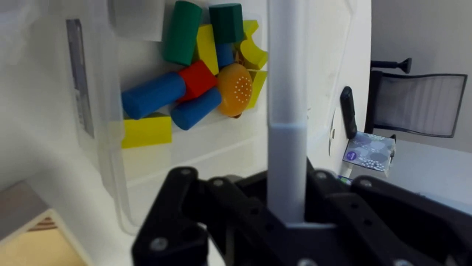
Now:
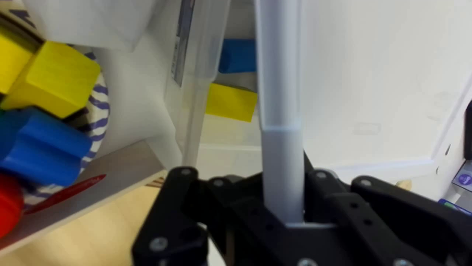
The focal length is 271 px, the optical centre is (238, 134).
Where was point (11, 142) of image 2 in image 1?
out of view
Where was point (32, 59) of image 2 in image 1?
out of view
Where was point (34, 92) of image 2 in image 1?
out of view
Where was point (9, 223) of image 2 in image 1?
out of view
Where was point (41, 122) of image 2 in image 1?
out of view
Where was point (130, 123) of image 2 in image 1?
[1, 165]
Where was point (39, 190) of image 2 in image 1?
out of view
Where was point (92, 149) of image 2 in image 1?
out of view
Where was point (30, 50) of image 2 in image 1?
out of view
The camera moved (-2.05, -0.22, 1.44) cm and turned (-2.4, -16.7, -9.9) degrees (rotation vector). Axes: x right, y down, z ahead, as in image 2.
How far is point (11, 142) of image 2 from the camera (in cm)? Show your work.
Same point in image 1: out of view, so can't triangulate
Depth ≈ 14.5 cm
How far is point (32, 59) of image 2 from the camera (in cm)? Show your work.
Same point in image 1: out of view, so can't triangulate
Depth ≈ 14.7 cm
